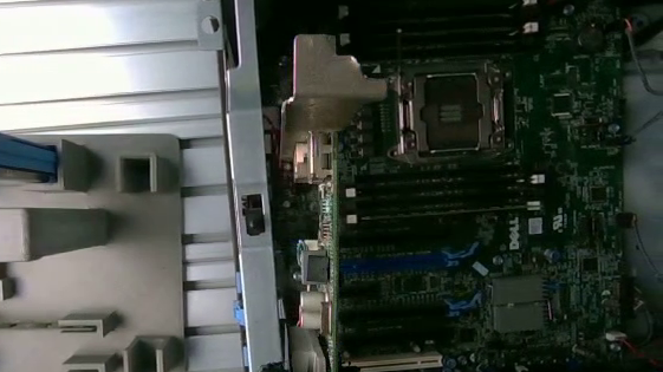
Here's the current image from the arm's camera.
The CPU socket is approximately 8.2 cm in width.
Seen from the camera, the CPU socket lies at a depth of 36.6 cm.
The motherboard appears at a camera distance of 37.4 cm.
